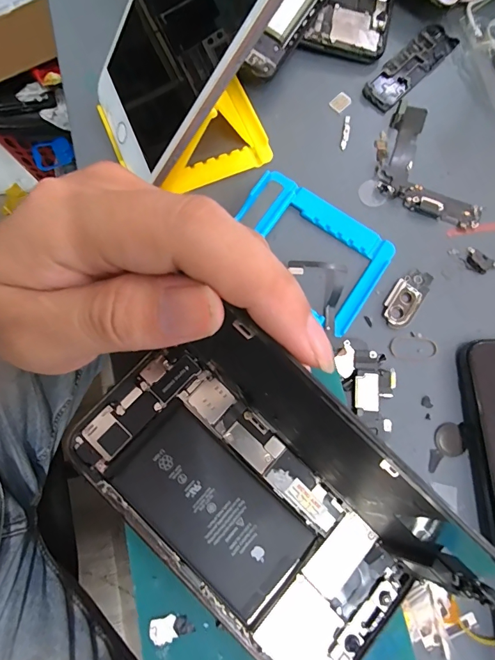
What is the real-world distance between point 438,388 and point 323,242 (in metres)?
0.098

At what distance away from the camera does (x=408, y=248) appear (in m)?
0.213

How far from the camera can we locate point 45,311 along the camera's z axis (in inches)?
4.65

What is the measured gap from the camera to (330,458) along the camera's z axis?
0.540 ft

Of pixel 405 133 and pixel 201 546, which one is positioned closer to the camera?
pixel 201 546

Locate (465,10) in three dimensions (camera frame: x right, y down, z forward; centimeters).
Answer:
(14.2, -20.8, 25.0)

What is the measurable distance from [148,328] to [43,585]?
454 mm

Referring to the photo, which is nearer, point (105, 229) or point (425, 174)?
point (105, 229)

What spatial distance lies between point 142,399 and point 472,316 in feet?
0.574

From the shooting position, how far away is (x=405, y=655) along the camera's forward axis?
15.5cm

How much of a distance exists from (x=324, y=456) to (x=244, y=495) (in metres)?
0.038

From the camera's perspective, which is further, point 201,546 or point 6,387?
point 6,387

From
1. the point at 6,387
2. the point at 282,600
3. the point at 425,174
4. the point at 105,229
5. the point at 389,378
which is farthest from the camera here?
the point at 6,387

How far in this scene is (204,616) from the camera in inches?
6.19

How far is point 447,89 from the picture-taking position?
23.6 centimetres

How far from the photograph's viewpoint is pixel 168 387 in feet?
0.565

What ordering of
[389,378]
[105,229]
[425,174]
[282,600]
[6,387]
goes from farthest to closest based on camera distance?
[6,387]
[425,174]
[389,378]
[282,600]
[105,229]

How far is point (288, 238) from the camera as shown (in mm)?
213

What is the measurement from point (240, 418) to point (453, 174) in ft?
0.614

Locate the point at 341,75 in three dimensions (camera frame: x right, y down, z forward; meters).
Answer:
(0.057, -0.156, 0.235)

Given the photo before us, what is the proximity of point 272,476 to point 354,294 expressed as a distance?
10.2 cm

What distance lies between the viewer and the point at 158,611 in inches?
6.17

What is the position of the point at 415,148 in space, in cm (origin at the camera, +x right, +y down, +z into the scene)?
(9.8, -10.6, 22.5)
